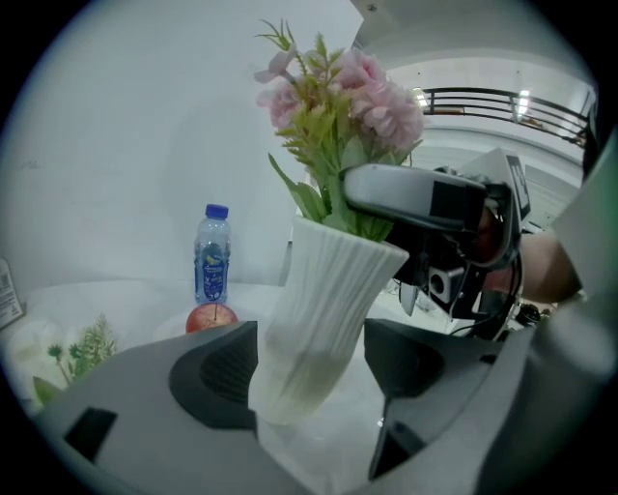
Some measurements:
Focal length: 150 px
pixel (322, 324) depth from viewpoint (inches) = 3.2
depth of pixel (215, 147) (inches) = 9.8
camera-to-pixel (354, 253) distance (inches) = 2.4
